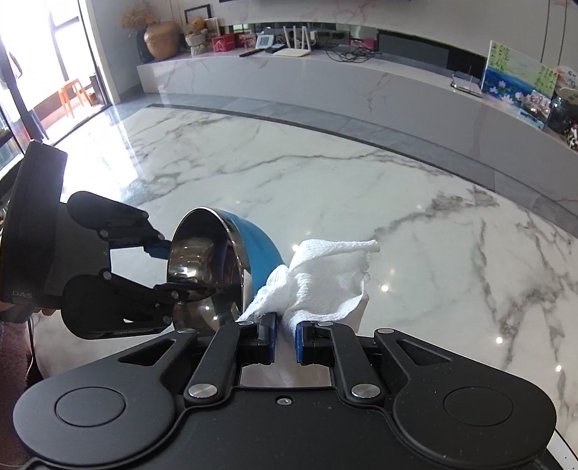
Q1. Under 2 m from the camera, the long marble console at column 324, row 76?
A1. yes

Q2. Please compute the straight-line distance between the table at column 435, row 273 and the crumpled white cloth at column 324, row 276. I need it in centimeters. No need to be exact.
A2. 21 cm

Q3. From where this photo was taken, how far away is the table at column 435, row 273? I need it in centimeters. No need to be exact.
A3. 28 cm

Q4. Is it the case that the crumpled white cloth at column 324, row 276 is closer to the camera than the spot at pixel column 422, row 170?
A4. yes

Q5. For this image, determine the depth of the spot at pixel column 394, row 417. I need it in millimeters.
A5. 45 mm

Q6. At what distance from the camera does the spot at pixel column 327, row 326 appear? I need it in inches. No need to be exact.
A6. 4 in

